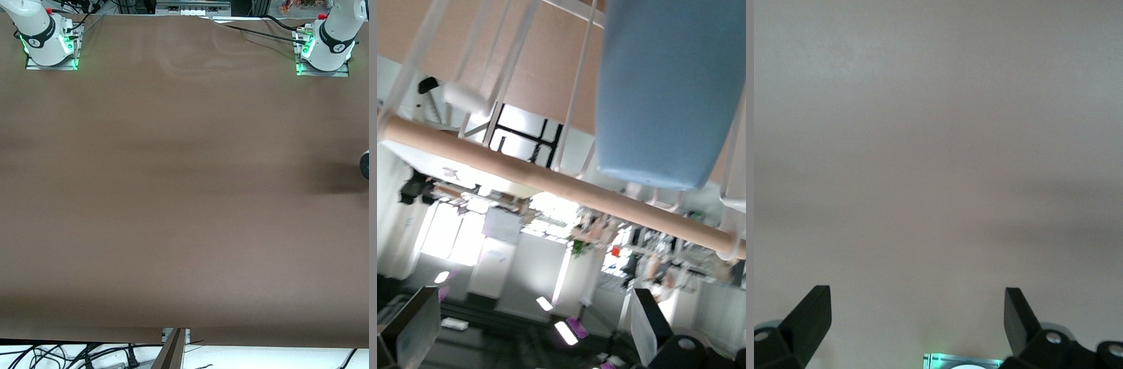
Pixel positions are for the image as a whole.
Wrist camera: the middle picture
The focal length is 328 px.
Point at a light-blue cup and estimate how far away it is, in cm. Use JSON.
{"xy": [678, 75], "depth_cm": 16.0}
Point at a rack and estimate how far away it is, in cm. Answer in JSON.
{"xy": [519, 45], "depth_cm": 21.1}
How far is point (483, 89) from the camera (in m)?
0.536
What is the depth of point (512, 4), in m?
0.307
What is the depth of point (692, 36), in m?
0.160
